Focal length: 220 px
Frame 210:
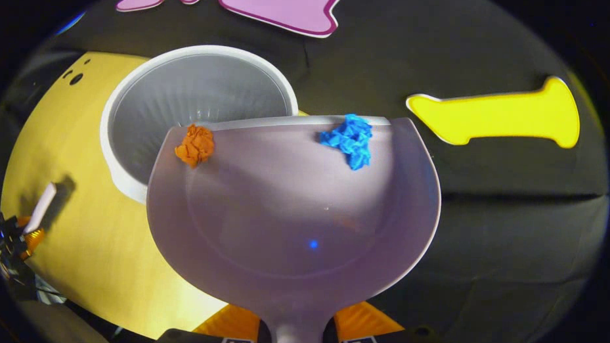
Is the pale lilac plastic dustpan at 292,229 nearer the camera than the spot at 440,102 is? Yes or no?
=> Yes.
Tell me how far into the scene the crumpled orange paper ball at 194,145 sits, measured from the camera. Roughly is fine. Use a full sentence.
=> From where the picture was taken, the crumpled orange paper ball at 194,145 is about 16 cm away.
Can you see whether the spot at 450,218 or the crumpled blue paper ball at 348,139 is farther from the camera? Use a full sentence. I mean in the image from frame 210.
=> Seen from the camera, of the spot at 450,218 and the crumpled blue paper ball at 348,139 the further one is the spot at 450,218.
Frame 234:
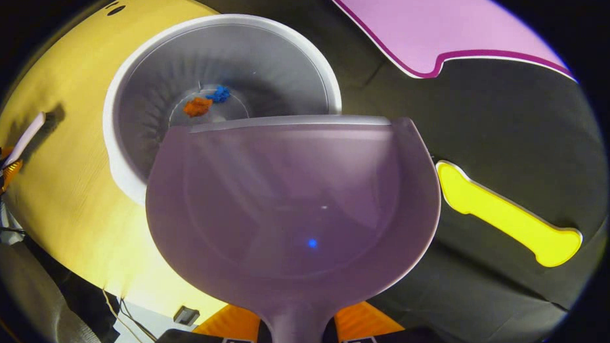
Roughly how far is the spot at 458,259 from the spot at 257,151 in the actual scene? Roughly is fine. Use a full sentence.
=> The straight-line distance between the spot at 458,259 and the spot at 257,151 is 69 cm.
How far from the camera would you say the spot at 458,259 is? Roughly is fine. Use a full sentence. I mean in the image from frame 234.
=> The range from the camera to the spot at 458,259 is 48 cm.
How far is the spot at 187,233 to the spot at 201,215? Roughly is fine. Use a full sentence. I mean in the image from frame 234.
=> Between the spot at 187,233 and the spot at 201,215, the distance is 2 cm.
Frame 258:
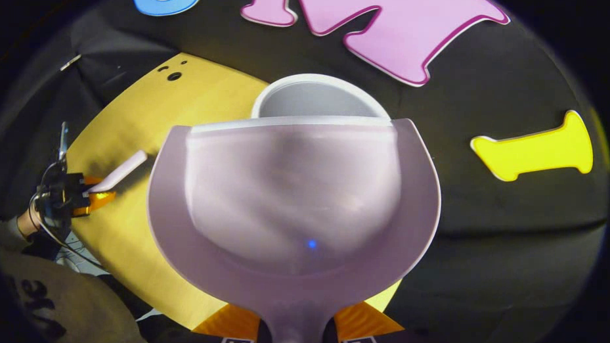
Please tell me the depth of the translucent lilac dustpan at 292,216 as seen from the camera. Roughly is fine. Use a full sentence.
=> In camera coordinates, the translucent lilac dustpan at 292,216 has a depth of 15 cm.
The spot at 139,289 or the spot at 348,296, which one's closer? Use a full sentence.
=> For the spot at 348,296 versus the spot at 139,289, closer to the camera is the spot at 348,296.
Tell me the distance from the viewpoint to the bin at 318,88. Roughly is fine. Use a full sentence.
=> Relative to the camera, the bin at 318,88 sits at a depth of 36 cm.
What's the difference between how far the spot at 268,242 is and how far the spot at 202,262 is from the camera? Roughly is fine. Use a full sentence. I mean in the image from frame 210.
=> The depth of the spot at 268,242 exceeds that of the spot at 202,262 by 3 cm.
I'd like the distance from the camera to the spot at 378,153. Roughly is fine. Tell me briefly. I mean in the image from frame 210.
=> The camera depth at the spot at 378,153 is 17 cm.
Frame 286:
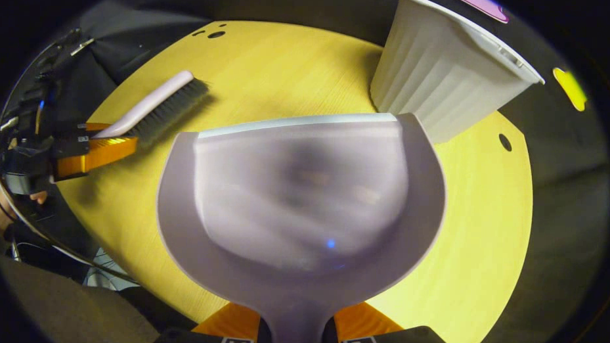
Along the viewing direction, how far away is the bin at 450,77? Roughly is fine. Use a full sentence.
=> The z-distance from the camera to the bin at 450,77 is 15 cm.
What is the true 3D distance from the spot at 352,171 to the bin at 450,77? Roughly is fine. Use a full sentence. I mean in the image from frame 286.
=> The Euclidean distance from the spot at 352,171 to the bin at 450,77 measures 15 cm.
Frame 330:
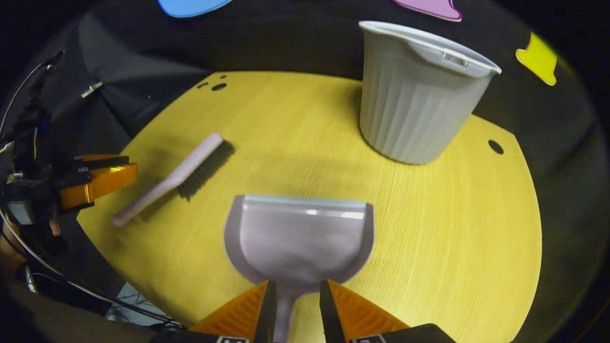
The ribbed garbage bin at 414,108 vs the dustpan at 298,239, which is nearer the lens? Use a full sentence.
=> Comparing the ribbed garbage bin at 414,108 and the dustpan at 298,239, the smaller distance from the camera belongs to the ribbed garbage bin.
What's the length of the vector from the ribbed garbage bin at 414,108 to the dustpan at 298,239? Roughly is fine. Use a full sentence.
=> The direct distance between the ribbed garbage bin at 414,108 and the dustpan at 298,239 works out to 24 cm.
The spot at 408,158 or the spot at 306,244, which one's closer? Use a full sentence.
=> Of the spot at 306,244 and the spot at 408,158, the lower depth value goes to the spot at 306,244.
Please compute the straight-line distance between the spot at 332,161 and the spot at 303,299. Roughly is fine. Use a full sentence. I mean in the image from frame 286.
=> The spot at 332,161 and the spot at 303,299 sit about 11 cm from each other.
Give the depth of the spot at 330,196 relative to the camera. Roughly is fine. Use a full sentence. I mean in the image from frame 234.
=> The distance between the camera and the spot at 330,196 comes out to 16 cm.
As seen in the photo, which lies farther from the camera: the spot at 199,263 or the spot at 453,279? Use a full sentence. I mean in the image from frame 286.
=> Comparing the spot at 199,263 with the spot at 453,279, the object at greater depth is the spot at 453,279.
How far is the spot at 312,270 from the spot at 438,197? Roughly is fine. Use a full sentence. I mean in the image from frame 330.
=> The spot at 438,197 lies at a distance from the spot at 312,270 of about 22 cm.
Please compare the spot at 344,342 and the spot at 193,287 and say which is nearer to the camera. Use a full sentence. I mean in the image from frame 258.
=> Comparing how far the spot at 344,342 and the spot at 193,287 are from the camera, the nearer is the spot at 344,342.
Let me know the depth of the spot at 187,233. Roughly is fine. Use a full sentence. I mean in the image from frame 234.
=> Measured from the camera, the spot at 187,233 is 13 cm away.
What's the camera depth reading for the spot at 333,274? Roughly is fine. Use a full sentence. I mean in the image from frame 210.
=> The distance between the camera and the spot at 333,274 comes out to 13 cm.
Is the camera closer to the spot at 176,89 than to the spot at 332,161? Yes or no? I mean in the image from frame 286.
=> No.
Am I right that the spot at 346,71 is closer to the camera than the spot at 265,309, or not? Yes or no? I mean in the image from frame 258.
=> No.
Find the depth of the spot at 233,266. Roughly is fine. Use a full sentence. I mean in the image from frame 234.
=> Measured from the camera, the spot at 233,266 is 13 cm away.
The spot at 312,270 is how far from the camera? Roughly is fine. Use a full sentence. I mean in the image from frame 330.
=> From the look of it, the spot at 312,270 is 23 cm from the camera.
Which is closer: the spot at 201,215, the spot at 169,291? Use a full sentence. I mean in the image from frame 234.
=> When the spot at 201,215 and the spot at 169,291 are compared by distance to the camera, the closer is the spot at 201,215.
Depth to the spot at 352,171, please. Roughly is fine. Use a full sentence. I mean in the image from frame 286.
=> The camera sees the spot at 352,171 at a depth of 16 cm.
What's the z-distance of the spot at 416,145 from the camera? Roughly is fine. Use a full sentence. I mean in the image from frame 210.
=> The spot at 416,145 lies at roughly 15 cm from the camera.
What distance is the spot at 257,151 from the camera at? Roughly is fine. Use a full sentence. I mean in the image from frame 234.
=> The spot at 257,151 has a depth from the camera of 16 cm.
